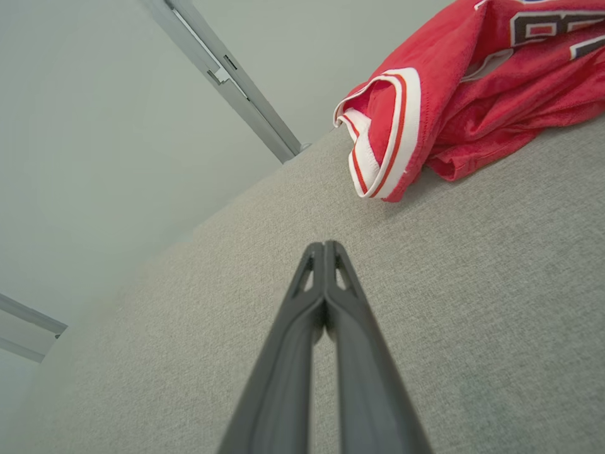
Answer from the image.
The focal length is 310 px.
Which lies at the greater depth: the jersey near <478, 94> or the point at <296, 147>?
The point at <296, 147>
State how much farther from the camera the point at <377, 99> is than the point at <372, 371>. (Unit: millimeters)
171mm
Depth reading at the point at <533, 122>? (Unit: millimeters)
191mm
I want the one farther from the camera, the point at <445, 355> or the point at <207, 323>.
The point at <207, 323>
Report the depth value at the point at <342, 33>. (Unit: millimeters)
626mm
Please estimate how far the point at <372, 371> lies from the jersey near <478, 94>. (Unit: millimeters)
191mm
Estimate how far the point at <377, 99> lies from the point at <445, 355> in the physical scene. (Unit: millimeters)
180mm
